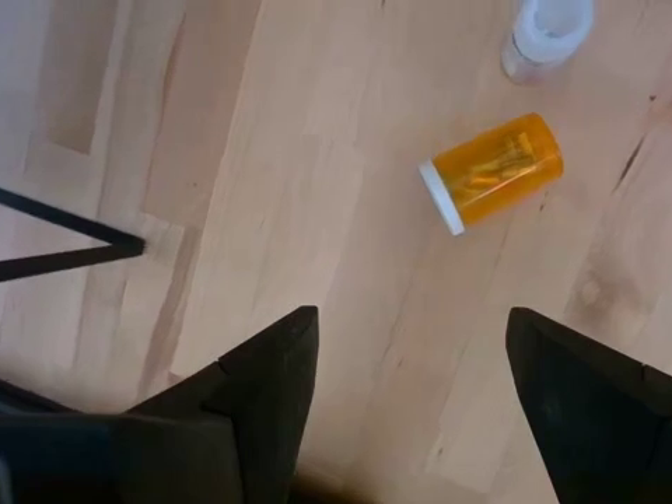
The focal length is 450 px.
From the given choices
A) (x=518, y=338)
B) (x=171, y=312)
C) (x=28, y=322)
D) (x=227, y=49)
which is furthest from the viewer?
(x=28, y=322)

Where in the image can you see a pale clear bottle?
(546, 32)

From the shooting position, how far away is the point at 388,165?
0.911 ft

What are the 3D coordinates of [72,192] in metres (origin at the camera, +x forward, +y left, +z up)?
(0.329, 0.183, 0.041)

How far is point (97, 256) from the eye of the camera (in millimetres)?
277

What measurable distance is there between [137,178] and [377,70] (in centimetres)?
17.5

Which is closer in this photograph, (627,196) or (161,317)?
(627,196)

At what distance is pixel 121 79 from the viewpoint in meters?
0.309

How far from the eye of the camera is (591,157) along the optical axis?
25.0cm

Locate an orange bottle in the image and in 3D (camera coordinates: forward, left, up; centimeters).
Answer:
(494,172), at (23.1, -8.3, 4.1)

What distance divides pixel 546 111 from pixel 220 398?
0.833ft

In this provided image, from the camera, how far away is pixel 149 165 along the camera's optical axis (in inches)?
12.33

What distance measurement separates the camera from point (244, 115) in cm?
29.4

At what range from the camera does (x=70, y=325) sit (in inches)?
13.57

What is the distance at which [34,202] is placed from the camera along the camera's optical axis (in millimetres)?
335

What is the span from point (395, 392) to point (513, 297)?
0.322 feet

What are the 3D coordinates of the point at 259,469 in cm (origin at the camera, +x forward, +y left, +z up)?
(7.3, 1.2, -3.5)

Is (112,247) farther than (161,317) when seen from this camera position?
No

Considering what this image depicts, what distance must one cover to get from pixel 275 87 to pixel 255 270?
0.387 feet
